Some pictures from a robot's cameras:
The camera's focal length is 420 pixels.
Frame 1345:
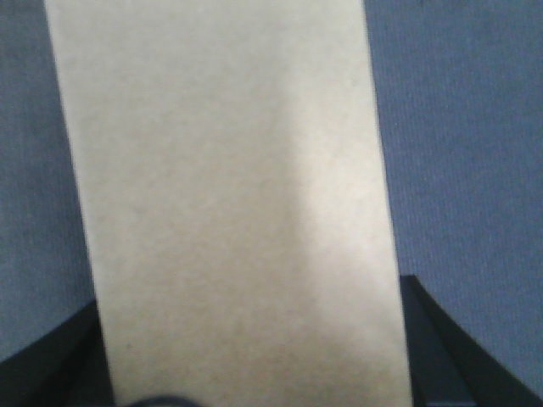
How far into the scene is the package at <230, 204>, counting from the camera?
It's about 8.0 cm away.
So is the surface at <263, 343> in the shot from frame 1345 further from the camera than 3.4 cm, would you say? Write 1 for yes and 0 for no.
1
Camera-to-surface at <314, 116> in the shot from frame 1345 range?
Its depth is about 8.2 cm.
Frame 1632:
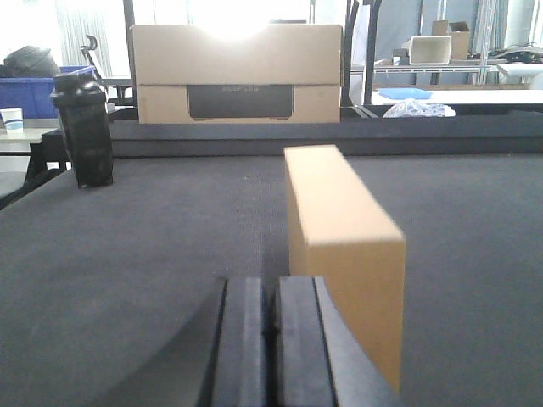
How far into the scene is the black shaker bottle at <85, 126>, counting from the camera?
I'd say 72.8 cm.
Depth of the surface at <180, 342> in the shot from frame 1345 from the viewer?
Estimated at 8.1 cm.
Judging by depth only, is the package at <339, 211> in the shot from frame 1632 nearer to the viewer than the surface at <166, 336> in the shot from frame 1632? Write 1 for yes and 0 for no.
1
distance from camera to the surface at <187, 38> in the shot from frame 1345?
Looks like 8.0 cm.
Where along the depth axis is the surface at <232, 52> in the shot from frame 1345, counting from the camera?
It's roughly 8.1 cm from the lens.
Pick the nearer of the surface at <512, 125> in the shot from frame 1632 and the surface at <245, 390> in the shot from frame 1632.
I'd say the surface at <245, 390> in the shot from frame 1632.
